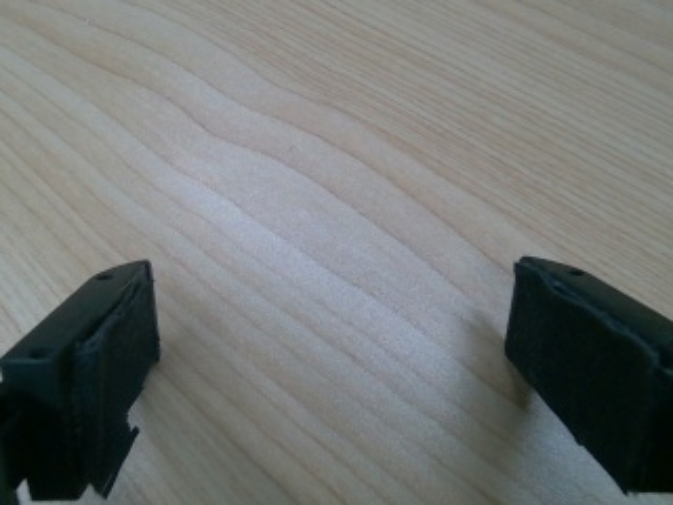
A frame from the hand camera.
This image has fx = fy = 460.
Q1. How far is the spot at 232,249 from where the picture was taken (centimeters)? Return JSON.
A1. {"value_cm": 11.3}

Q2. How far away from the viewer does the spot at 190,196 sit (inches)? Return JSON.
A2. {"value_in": 4.7}

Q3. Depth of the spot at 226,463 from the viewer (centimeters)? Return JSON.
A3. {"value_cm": 8.9}

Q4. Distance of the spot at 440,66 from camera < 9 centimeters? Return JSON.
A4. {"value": false}

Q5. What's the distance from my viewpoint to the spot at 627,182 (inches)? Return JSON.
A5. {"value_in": 5.3}

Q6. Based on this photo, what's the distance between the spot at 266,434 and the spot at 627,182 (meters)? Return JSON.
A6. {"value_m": 0.118}

